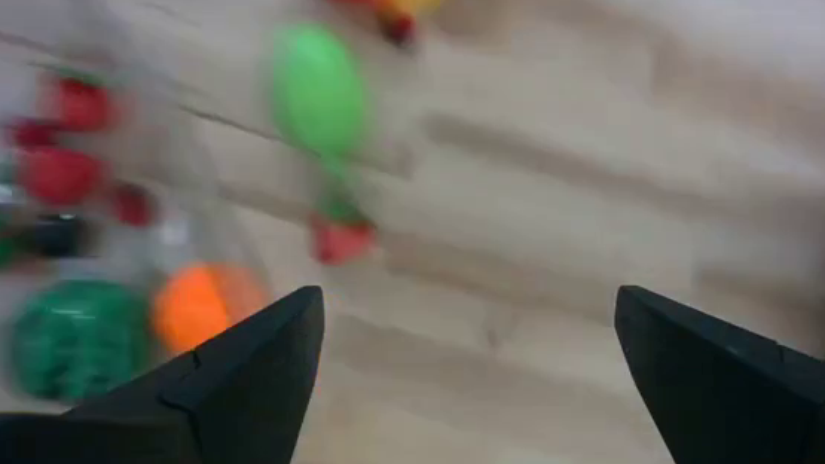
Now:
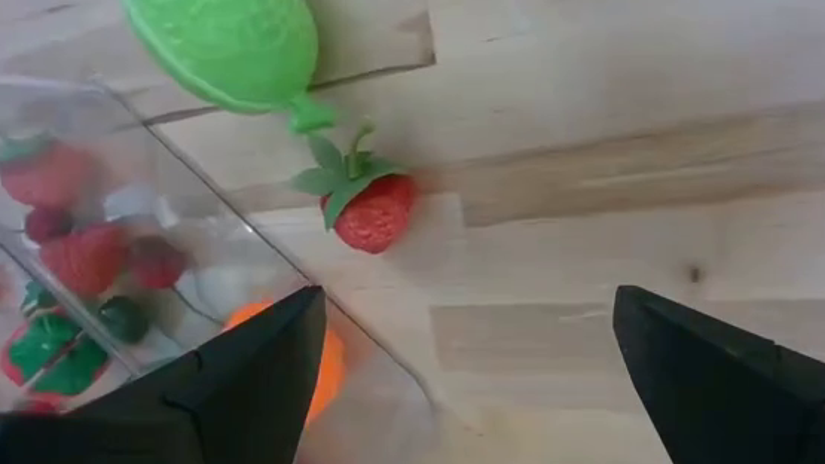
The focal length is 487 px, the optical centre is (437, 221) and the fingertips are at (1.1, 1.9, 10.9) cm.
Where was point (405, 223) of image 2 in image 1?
[351, 253]
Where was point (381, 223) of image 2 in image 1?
[337, 247]
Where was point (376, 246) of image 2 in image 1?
[326, 259]
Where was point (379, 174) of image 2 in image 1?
[357, 219]
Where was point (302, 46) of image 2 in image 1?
[359, 131]
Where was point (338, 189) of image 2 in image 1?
[323, 216]
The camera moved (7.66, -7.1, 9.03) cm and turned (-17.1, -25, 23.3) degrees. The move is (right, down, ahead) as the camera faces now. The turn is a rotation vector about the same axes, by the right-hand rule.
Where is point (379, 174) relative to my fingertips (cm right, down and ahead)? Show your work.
Same point in image 1: (357, 219)
Lens distortion: small
Without the rotation = (357, 219) rotated by (17.1, 25, -23.3) degrees = (545, 58)
Disparity in x = 545 - 379 = 166 px
Pixels from centre = 545 - 437 = 108 px
Depth = (focal length × move right - pixels from centre × move ahead) / disparity = (487 × 7.66 - 108 × 9.03) / 166 = (3730.42 - 975.24) / 166 = 2755.18 / 166 = 16.6 cm
Right of the camera = (x - centre x) × depth / focal length = (379 - 437) × 16.6 / 487 = -2.0 cm
Down from the camera = (y - centre y) × depth / focal length = (174 - 221) × 16.6 / 487 = -1.6 cm
From the fingertips = (right, down, depth) - fingertips = (-2.0, -1.6, 16.6) - (1.1, 1.9, 10.9) = (-3.1, -3.5, 5.7) cm
Would closing now pinch that exact spot? no
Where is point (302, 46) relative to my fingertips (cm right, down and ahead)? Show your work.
Same point in image 1: (359, 131)
Lens distortion: small
Without the rotation = (359, 131) rotated by (17.1, 25, -23.3) degrees = (508, -34)
Disparity in x = 508 - 302 = 206 px
Pixels from centre = 508 - 437 = 71 px
Depth = (focal length × move right - pixels from centre × move ahead) / disparity = (487 × 7.66 - 71 × 9.03) / 206 = (3730.42 - 641.13) / 206 = 3089.29 / 206 = 15.0 cm
Right of the camera = (x - centre x) × depth / focal length = (302 - 437) × 15.0 / 487 = -4.2 cm
Down from the camera = (y - centre y) × depth / focal length = (46 - 221) × 15.0 / 487 = -5.4 cm
From the fingertips = (right, down, depth) - fingertips = (-4.2, -5.4, 15.0) - (1.1, 1.9, 10.9) = (-5.3, -7.3, 4.1) cm
Would closing now pinch that exact spot? no
